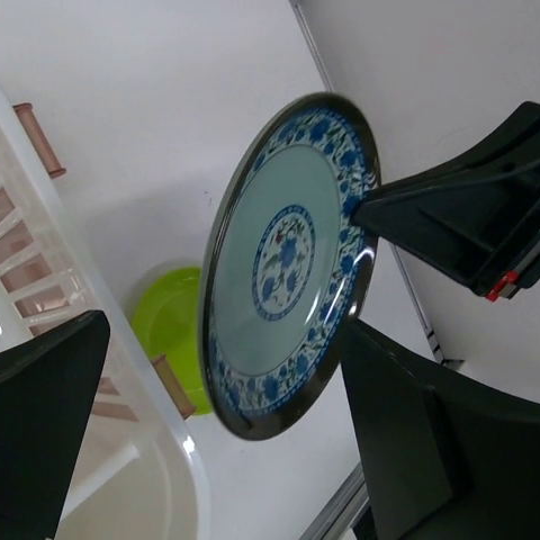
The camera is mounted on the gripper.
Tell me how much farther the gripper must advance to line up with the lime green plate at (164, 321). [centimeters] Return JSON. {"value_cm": 16.4}
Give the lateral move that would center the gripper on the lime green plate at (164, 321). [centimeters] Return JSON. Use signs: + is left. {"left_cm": 7.0}
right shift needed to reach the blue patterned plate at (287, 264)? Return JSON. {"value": true}
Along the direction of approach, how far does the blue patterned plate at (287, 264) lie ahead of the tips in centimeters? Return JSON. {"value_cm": 5.0}
